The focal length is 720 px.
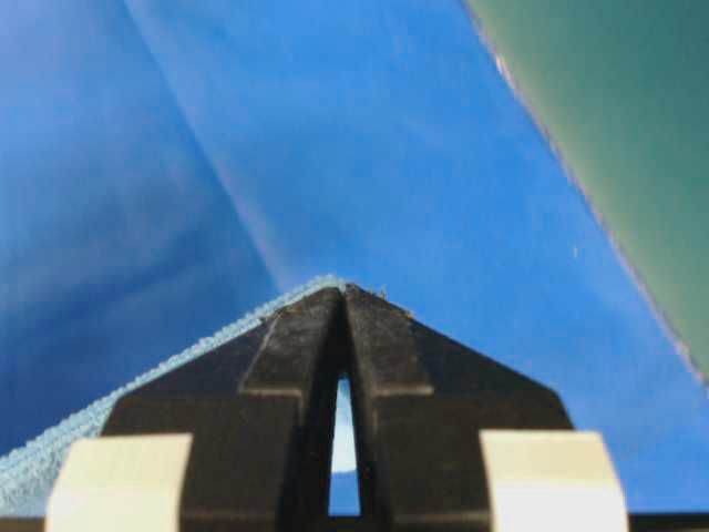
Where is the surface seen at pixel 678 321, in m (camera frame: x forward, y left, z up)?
(0.353, -0.161, -0.022)

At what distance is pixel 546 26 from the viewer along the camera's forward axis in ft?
1.276

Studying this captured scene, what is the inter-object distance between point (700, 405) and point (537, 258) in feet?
0.340

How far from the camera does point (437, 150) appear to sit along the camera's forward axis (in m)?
0.357

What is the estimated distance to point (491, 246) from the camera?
0.347 metres

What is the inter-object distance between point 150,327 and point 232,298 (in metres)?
0.037

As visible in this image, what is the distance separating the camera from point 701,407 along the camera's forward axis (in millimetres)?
343

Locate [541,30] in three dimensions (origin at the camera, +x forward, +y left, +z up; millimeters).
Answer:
(387, -103, 132)

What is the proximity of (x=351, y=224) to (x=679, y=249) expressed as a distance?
169 millimetres

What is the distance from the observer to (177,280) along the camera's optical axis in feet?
1.037

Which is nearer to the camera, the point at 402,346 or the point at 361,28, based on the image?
the point at 402,346

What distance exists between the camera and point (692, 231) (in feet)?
1.211

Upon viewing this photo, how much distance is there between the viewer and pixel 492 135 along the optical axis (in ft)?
1.197

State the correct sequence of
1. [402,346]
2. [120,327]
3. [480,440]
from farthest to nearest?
[120,327], [402,346], [480,440]

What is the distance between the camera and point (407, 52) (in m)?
0.370

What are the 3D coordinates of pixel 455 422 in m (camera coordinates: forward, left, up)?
(0.080, -0.012, -0.016)

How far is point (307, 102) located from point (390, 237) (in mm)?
79

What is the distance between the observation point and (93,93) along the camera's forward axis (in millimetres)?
334

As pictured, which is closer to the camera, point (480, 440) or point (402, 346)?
point (480, 440)

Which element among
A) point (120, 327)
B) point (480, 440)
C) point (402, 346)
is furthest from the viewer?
point (120, 327)

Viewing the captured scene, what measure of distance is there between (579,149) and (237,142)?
6.87 inches

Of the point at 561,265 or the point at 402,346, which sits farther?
the point at 561,265
